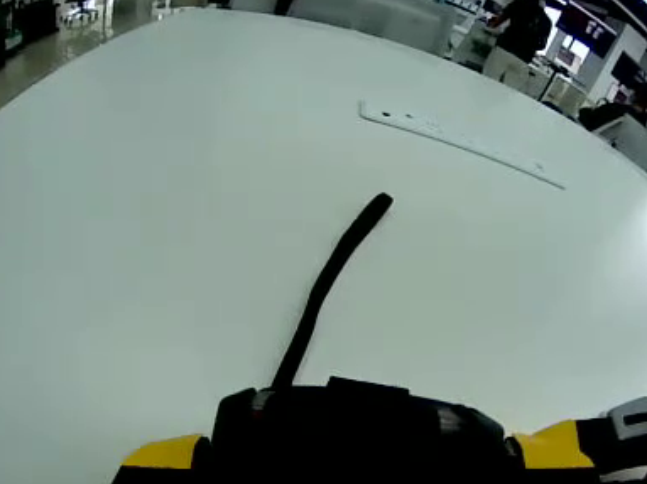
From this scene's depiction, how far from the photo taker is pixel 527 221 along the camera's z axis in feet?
1.015

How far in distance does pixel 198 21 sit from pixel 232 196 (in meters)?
0.649

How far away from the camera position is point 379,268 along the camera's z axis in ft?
0.706

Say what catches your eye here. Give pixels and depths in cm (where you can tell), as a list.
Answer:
- black bag (350, 483)
- thin black strap (326, 275): 19.7 cm

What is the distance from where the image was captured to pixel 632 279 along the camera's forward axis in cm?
30.0

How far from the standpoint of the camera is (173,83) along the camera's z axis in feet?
1.173

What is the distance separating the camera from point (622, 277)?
0.294 meters

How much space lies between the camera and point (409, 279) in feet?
0.703

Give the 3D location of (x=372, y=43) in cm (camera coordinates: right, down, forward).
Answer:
(10.0, -47.8, 74.6)

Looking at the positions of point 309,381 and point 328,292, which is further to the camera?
point 328,292

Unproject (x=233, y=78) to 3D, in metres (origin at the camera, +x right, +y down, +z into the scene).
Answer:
(-0.113, -0.201, 0.393)

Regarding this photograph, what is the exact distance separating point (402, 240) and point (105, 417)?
207mm

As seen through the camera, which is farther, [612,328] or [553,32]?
[553,32]

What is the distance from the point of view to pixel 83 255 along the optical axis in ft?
0.570

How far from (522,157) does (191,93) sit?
434 mm

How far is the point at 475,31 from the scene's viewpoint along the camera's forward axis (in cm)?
246.3

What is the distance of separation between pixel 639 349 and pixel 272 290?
32.0 centimetres

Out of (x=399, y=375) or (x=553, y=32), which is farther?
(x=553, y=32)
